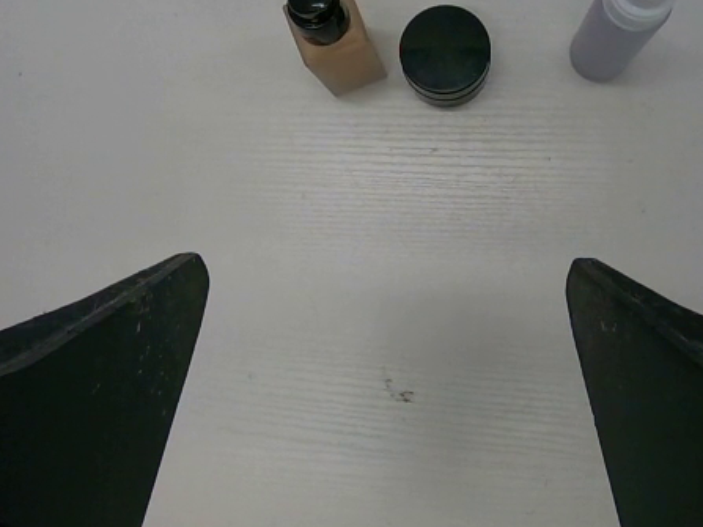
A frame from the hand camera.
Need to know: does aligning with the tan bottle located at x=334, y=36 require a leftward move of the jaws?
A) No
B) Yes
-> B
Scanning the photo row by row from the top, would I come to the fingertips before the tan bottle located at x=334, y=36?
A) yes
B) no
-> B
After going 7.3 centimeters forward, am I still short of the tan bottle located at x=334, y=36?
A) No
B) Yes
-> B
